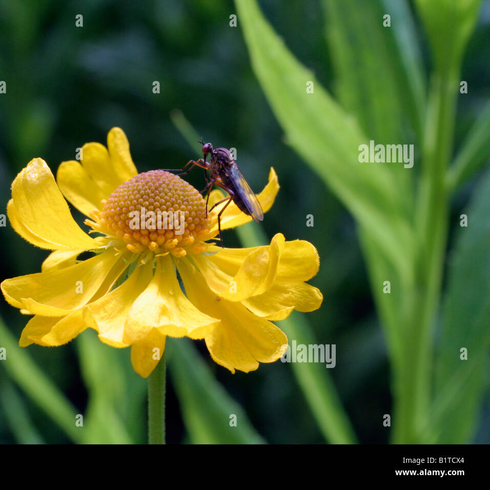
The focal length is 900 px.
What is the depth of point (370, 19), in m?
0.133
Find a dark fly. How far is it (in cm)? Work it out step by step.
Pixel: (225, 182)
Edges: (200, 142), (256, 221)
Size in the image = √((256 - 200)² + (221 - 142)²) = 97 px
Real size ≈ 1.2 cm
Depth = focal length × real size / size in the image = 900 × 1.2 / 97 = 11.1 cm
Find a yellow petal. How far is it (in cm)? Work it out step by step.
Pixel: (63, 286)
Edges: (8, 302), (124, 266)
Size in the image = √((124 - 8)² + (302 - 266)²) = 121 px
Real size ≈ 1.4 cm
Depth = focal length × real size / size in the image = 900 × 1.4 / 121 = 10.4 cm
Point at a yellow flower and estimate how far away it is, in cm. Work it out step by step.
Pixel: (150, 263)
Edges: (9, 218), (315, 308)
Size in the image = √((315 - 9)² + (308 - 218)²) = 319 px
Real size ≈ 3.7 cm
Depth = focal length × real size / size in the image = 900 × 3.7 / 319 = 10.4 cm
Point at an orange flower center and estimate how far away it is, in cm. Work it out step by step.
Pixel: (157, 215)
Edges: (104, 206), (212, 223)
Size in the image = √((212 - 104)² + (223 - 206)²) = 109 px
Real size ≈ 1.3 cm
Depth = focal length × real size / size in the image = 900 × 1.3 / 109 = 10.7 cm
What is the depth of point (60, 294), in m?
0.105
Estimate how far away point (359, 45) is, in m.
0.135
